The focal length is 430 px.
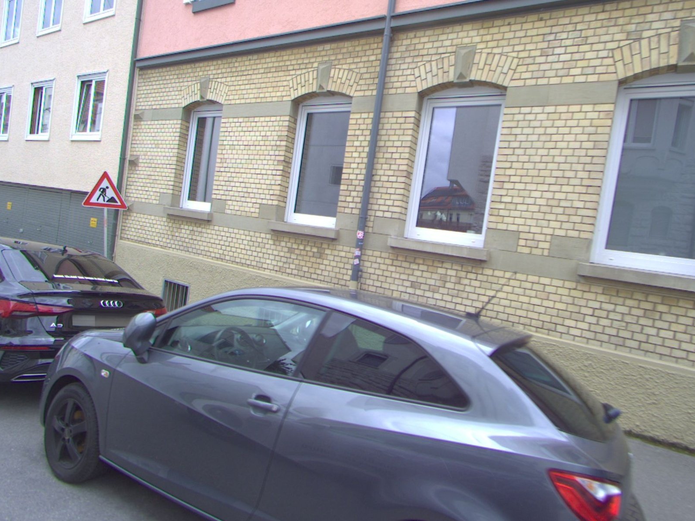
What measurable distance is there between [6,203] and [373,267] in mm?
13401

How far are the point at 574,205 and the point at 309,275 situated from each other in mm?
3792

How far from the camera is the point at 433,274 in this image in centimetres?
546

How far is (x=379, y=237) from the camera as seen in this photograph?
594cm

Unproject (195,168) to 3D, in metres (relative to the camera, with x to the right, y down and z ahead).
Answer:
(-3.09, -1.81, 9.04)

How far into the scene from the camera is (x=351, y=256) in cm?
619

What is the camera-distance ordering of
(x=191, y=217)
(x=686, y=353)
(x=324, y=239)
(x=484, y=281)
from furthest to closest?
(x=191, y=217) > (x=324, y=239) > (x=484, y=281) > (x=686, y=353)

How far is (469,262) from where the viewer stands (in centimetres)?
515

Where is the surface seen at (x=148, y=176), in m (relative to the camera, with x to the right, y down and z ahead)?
(-4.09, -1.66, 9.17)

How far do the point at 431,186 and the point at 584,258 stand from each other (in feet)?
23.1

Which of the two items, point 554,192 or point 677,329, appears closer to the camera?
point 677,329

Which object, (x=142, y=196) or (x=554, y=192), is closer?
(x=554, y=192)

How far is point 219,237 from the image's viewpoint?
7.84 metres

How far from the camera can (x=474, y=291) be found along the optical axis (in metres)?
5.15

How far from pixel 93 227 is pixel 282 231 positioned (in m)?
6.44

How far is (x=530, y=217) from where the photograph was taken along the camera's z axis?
4822 mm

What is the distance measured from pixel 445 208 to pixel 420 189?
544 centimetres

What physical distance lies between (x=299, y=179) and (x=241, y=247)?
1.52 m

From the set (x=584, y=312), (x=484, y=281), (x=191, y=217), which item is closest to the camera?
(x=584, y=312)

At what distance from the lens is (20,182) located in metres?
12.7

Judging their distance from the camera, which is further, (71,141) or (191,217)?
(71,141)

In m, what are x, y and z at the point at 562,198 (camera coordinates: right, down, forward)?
(2.40, -0.66, 4.64)

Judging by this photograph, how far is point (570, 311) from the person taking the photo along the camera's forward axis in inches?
179
